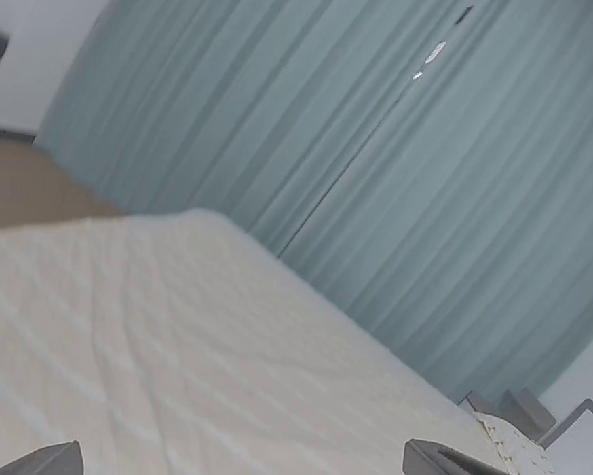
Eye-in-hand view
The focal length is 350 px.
the point at x=224, y=156 observed depth: 1.71 metres
dist the point at x=168, y=280 to the point at x=224, y=156: 1.15 metres
depth reading for the point at x=168, y=280: 0.67 metres
measured depth of the point at x=138, y=201: 1.77 metres
the point at x=539, y=278 z-depth: 1.64 metres
the point at x=85, y=416 ↔ the point at x=138, y=201 distance: 1.66 metres
camera-nearest of the point at x=431, y=117 and the point at x=85, y=416: the point at x=85, y=416
camera depth of the point at x=410, y=51: 1.58 metres
